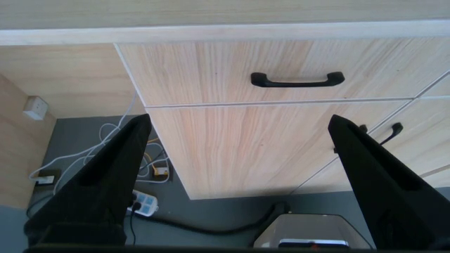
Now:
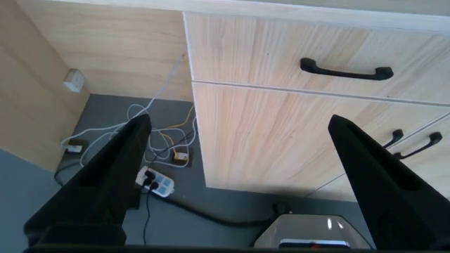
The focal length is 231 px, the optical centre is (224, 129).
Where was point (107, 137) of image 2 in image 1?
[80, 162]
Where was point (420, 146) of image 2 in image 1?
[385, 137]
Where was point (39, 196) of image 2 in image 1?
[11, 237]
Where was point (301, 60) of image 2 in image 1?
[252, 75]
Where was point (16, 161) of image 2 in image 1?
out of view
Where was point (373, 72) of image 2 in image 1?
[325, 79]
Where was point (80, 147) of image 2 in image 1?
[52, 177]
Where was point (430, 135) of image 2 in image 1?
[392, 127]
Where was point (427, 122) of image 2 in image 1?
[386, 115]
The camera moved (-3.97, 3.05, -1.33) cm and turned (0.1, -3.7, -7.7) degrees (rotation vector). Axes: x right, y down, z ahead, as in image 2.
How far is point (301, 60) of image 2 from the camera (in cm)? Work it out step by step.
In image 1: (252, 75)
Lens distortion: small
With the camera's turn undone = (252, 75) rotated by (-0.1, 3.7, 7.7) degrees = (274, 80)
Disparity in x = 274 - 301 = -27 px
Pixels from centre = 274 - 224 = 50 px
Depth = (focal length * move right - pixels from centre * move ahead) / disparity = (231 * (-3.97) - 50 * (-1.33)) / (-27) = (-917.07 - (-66.5)) / (-27) = -850.57 / (-27) = 31.5 cm
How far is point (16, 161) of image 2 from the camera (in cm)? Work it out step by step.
In image 1: out of view, so can't triangulate
Depth by eye: about 98.0 cm
